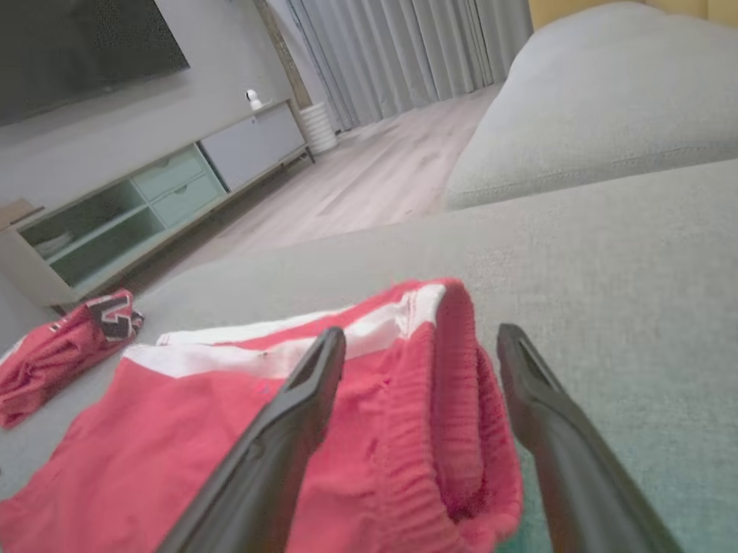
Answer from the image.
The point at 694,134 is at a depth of 15.4 inches.
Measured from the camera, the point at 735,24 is 32.9 inches away.
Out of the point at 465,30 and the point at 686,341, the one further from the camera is the point at 465,30.
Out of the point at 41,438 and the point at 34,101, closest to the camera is the point at 41,438.
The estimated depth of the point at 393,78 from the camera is 142.6 inches.
